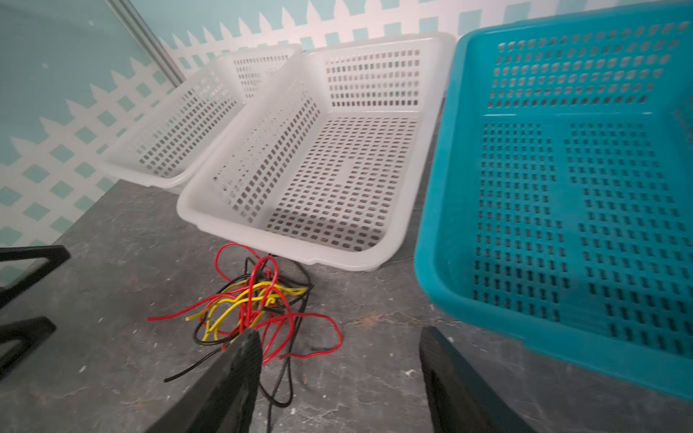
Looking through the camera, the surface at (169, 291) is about 35.1 cm away.
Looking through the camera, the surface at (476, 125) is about 36.2 cm away.
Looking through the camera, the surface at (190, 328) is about 30.7 cm away.
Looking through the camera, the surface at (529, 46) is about 31.2 cm away.
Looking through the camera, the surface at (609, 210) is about 24.9 cm away.
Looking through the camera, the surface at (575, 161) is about 29.1 cm away.
